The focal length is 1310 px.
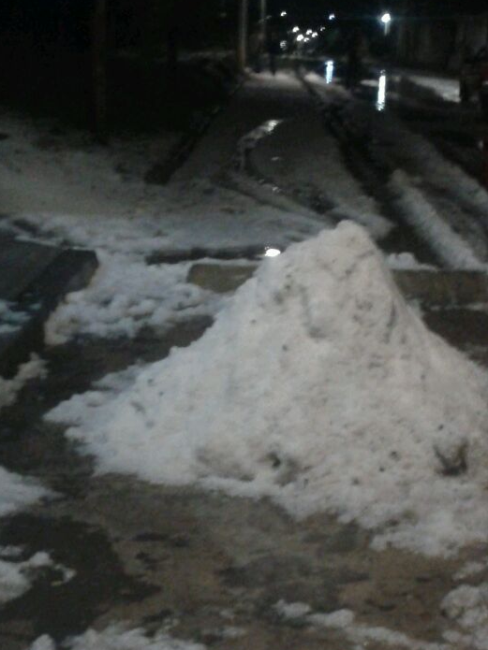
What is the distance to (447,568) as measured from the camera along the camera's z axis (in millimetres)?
4575

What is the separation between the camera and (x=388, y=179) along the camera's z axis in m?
15.9

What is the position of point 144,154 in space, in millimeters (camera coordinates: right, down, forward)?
(-1315, -2260, 17637)

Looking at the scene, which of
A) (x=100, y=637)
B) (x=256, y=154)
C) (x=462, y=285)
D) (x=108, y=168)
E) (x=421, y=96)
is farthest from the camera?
(x=421, y=96)

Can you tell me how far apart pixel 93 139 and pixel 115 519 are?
13205mm

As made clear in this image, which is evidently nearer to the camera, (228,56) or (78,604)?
(78,604)

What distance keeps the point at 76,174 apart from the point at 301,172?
10.7ft

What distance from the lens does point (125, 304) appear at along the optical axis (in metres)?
8.44

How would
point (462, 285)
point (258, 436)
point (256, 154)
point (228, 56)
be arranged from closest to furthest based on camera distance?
1. point (258, 436)
2. point (462, 285)
3. point (256, 154)
4. point (228, 56)

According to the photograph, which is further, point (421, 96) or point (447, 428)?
point (421, 96)

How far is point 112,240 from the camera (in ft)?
34.8

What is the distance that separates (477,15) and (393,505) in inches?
2249

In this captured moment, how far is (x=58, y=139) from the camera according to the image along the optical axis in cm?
1695

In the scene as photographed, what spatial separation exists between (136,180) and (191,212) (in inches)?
98.7

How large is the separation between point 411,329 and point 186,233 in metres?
5.48

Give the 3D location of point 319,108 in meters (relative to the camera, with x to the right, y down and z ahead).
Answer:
(1.71, -4.87, 29.68)

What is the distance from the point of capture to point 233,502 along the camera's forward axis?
5211 millimetres

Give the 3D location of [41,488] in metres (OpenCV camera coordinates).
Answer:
(-0.82, 0.67, 5.36)

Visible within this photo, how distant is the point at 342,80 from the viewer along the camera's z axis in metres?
46.1

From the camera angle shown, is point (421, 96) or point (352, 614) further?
point (421, 96)

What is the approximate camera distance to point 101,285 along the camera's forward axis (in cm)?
901

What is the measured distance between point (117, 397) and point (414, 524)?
197 centimetres

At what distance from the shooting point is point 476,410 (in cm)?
582
